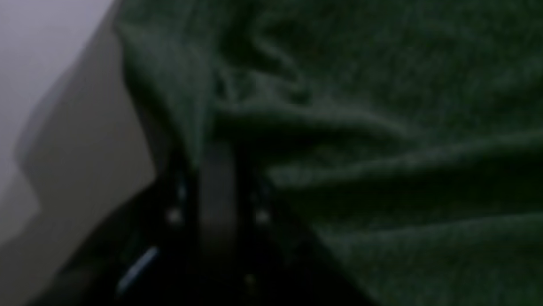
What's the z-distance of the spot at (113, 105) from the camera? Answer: around 5.7 inches
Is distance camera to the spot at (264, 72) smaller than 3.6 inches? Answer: no
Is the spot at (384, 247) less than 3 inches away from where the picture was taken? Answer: no
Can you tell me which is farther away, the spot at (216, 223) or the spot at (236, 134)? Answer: the spot at (236, 134)
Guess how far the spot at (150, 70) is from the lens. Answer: around 4.9 inches
